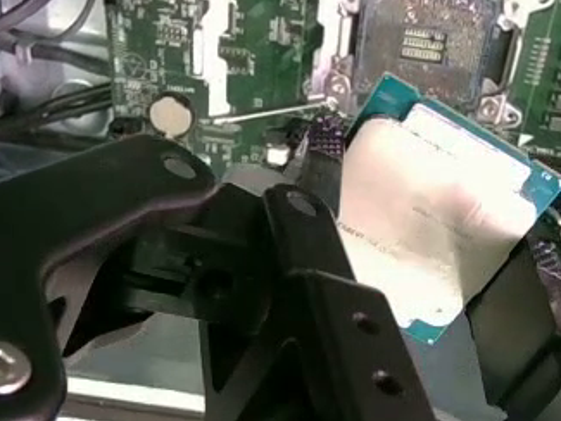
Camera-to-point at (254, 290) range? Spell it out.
four inches
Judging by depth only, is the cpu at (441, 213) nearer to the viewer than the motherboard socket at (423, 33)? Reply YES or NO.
YES
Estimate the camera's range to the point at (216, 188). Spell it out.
four inches
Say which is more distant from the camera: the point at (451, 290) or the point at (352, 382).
the point at (451, 290)
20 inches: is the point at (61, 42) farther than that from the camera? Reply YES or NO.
NO
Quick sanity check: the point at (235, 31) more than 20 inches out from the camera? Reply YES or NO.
NO
